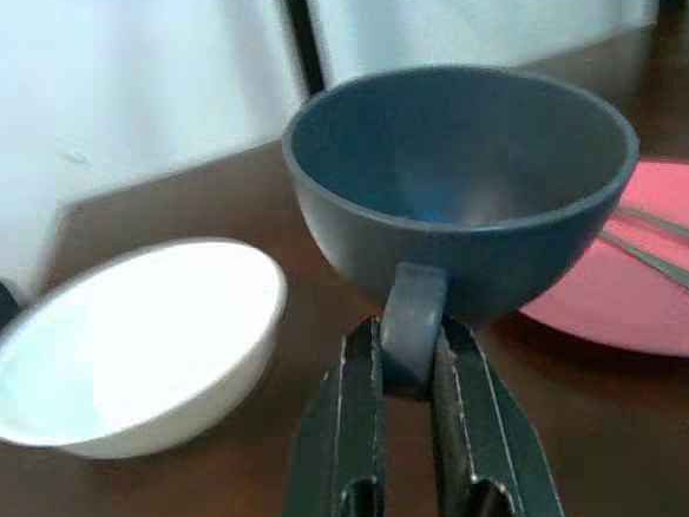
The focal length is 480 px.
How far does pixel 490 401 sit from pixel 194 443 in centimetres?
21.4

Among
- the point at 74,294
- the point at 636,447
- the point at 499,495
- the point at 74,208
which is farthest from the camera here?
the point at 74,208

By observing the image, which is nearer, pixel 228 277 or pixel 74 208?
pixel 228 277

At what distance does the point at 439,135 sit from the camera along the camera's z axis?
0.572ft

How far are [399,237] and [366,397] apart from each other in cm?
3.7

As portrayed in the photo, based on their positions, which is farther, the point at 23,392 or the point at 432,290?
the point at 23,392

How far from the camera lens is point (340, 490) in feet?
0.21

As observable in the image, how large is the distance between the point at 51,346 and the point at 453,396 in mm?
277

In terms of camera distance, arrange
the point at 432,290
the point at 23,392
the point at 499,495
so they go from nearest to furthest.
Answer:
the point at 499,495 < the point at 432,290 < the point at 23,392

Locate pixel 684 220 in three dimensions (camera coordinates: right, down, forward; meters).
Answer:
(0.235, -0.026, 0.316)

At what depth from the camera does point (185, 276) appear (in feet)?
1.02

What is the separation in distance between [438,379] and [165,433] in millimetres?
181

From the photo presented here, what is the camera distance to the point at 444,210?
0.603ft

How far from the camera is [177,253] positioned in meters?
0.32

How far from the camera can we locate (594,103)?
134 millimetres

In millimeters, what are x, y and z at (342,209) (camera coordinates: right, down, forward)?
(0, -11, 107)

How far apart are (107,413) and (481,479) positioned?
25.9 cm

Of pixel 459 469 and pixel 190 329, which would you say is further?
pixel 190 329

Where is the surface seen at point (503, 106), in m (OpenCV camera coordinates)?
(0.055, -0.052, 0.162)

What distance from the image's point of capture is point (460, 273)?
0.10 metres

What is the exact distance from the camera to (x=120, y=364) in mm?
292

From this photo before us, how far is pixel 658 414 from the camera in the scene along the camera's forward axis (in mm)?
210

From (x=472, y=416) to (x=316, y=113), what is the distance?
0.363ft
